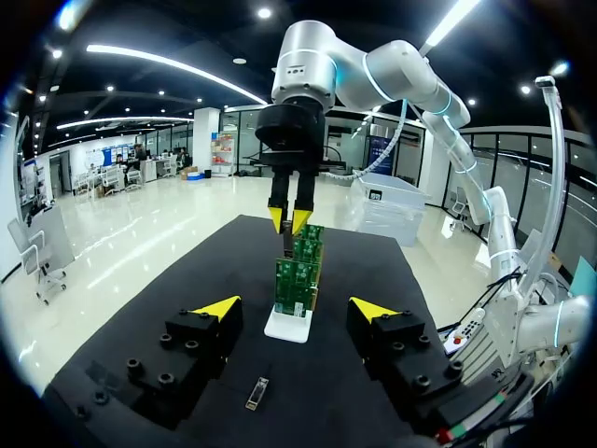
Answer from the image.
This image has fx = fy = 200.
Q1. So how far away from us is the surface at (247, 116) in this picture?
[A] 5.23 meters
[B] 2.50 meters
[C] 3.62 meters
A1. A

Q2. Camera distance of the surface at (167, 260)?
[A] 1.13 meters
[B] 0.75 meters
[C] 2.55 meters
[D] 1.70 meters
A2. D

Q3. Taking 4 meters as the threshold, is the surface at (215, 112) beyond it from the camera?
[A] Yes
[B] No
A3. A

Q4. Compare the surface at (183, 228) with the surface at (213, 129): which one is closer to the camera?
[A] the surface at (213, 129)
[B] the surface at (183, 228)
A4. B

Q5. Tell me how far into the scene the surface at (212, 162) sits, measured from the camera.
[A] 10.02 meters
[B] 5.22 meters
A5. B

